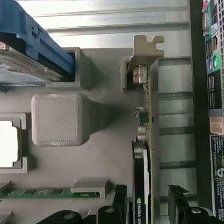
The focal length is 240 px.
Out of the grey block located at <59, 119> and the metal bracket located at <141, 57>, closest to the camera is the grey block.
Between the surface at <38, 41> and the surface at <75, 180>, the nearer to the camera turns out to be the surface at <38, 41>.
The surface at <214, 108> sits 22.6cm from the camera.
